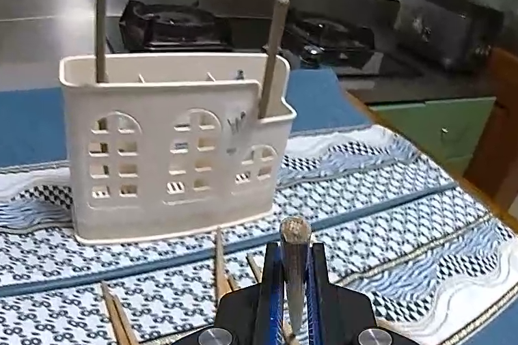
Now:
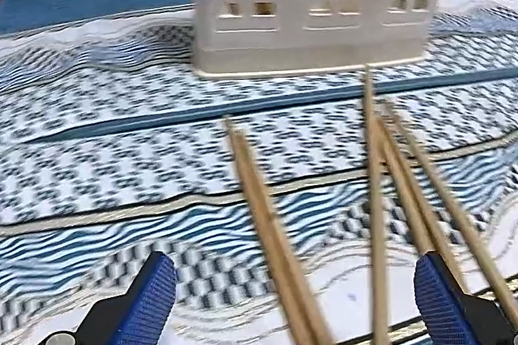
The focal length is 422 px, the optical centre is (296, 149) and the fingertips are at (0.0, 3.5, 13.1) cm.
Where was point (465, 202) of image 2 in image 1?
[303, 344]
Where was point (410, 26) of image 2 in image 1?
[256, 191]
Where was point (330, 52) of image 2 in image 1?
[187, 219]
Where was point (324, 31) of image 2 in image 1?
[181, 204]
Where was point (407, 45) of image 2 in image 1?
[255, 205]
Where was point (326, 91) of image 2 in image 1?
[184, 255]
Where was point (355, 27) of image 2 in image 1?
[207, 199]
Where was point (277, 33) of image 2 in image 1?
[140, 209]
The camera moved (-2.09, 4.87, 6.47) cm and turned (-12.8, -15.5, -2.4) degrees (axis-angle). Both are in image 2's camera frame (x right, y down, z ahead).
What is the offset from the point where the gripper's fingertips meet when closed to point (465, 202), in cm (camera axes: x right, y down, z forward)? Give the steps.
Same point in image 1: (303, 344)
Lens distortion: too large to triangulate
Depth by eye ≈ 23.9 cm
Right of the camera ≈ 10.2 cm
Down from the camera ≈ 3.2 cm
Offset = (right, down, depth) − fingertips = (10.2, 3.2, 23.9) − (0.0, 3.5, 13.1) = (10.2, -0.3, 10.8) cm
Would the fingertips close on that exact spot? no
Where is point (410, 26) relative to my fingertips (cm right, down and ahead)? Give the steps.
Same point in image 1: (256, 191)
Lens distortion: too large to triangulate
Depth by eye ≈ 31.1 cm
Right of the camera ≈ 8.9 cm
Down from the camera ≈ -9.6 cm
Offset = (right, down, depth) − fingertips = (8.9, -9.6, 31.1) − (0.0, 3.5, 13.1) = (8.9, -13.1, 18.0) cm
Would the fingertips close on that exact spot? no
